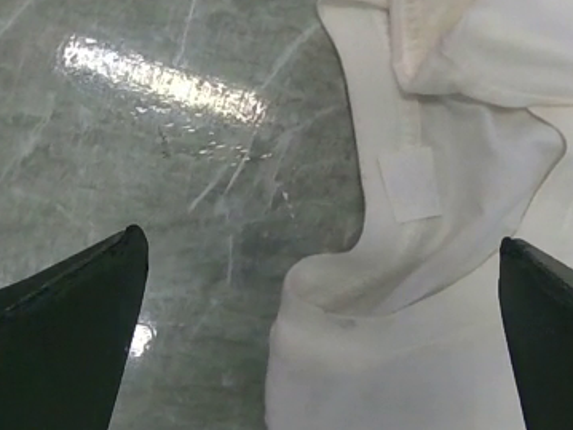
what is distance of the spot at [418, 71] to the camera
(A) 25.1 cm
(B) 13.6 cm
A
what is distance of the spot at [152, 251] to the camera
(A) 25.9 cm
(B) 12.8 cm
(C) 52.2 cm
A
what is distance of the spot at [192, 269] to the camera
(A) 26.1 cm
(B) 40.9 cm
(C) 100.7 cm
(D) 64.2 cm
A
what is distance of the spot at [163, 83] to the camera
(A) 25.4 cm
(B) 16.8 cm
A
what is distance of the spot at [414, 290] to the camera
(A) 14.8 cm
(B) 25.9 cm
B
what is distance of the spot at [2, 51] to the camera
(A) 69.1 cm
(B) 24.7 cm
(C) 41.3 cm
B
